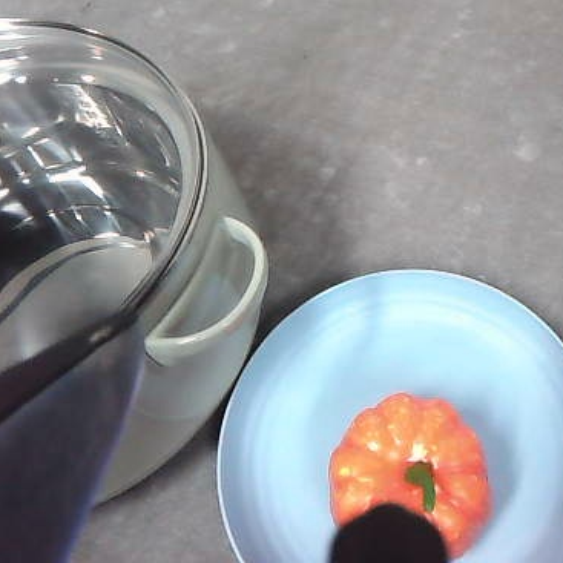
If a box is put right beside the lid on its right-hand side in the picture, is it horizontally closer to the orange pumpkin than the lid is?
Yes.

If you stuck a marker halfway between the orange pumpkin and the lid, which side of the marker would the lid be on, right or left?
Left.

